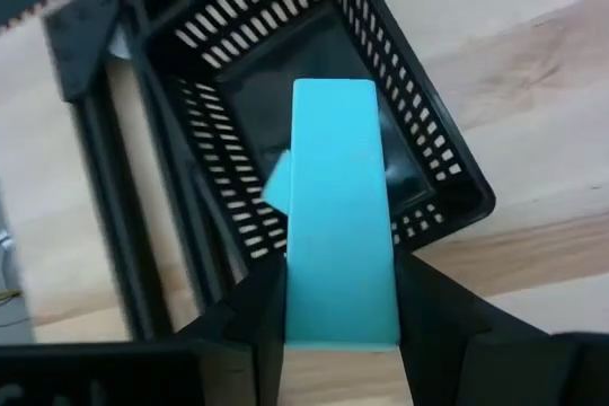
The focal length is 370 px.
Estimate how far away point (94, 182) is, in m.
0.240
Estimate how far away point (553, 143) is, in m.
0.184
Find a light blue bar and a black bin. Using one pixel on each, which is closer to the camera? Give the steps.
Light blue bar: pixel (335, 203), depth ≈ 10.5 cm
Black bin: pixel (448, 169), depth ≈ 17.1 cm
Depths: 10.5 < 17.1
Answer: light blue bar
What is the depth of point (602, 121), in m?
0.178
